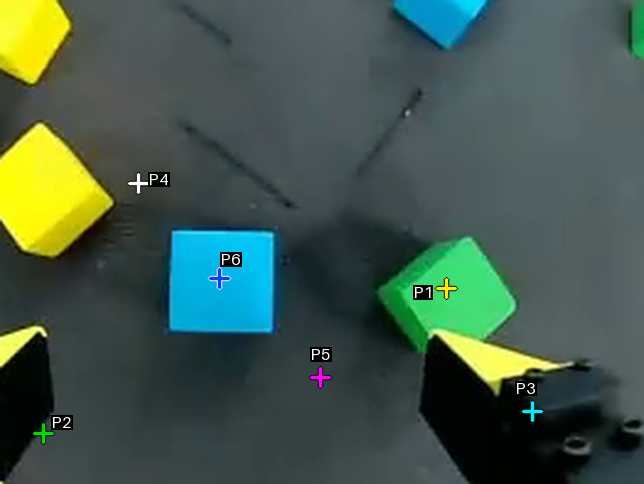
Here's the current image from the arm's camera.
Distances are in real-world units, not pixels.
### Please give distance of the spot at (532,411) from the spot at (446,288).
0.081 m

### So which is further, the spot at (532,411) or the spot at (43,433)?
the spot at (43,433)

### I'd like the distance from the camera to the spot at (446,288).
0.156 m

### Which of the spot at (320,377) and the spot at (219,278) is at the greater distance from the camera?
the spot at (320,377)

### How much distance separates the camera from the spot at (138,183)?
0.174 m

